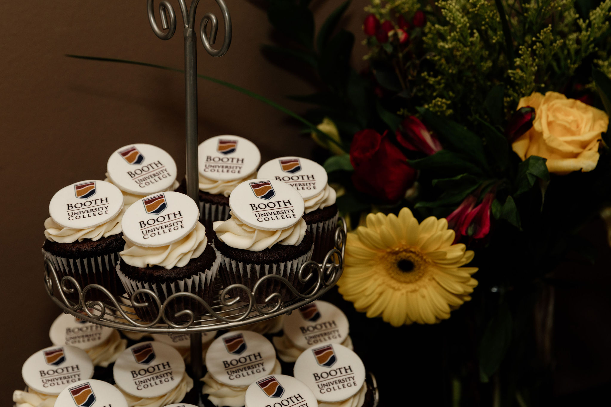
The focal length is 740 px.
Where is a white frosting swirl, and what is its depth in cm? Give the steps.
Location: (257, 235)
Edge pixels: (214, 230), (303, 235)
Apparent size = √((303 - 214)² + (235 - 230)²) = 89 px
True size ≈ 5.8 cm
Distance = focal length · true size / apparent size = 740 · 5.8 / 89 = 48.2 cm
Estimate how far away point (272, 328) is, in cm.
60.8
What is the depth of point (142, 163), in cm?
53.0
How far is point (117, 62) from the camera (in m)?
0.60
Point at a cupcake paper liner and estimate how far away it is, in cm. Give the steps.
Location: (171, 288)
Edge pixels: (130, 296), (213, 288)
Apparent size = √((213 - 130)² + (296 - 288)²) = 83 px
True size ≈ 5.4 cm
Distance = focal length · true size / apparent size = 740 · 5.4 / 83 = 48.1 cm
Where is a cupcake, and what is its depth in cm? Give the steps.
Location: (167, 254)
Edge pixels: (156, 194), (179, 321)
Apparent size = √((179 - 156)² + (321 - 194)²) = 129 px
True size ≈ 8.2 cm
Distance = focal length · true size / apparent size = 740 · 8.2 / 129 = 47.0 cm
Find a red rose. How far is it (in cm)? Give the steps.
Location: (379, 166)
Edge pixels: (356, 133), (401, 198)
Apparent size = √((401 - 356)² + (198 - 133)²) = 79 px
True size ≈ 6.0 cm
Distance = focal length · true size / apparent size = 740 · 6.0 / 79 = 56.2 cm
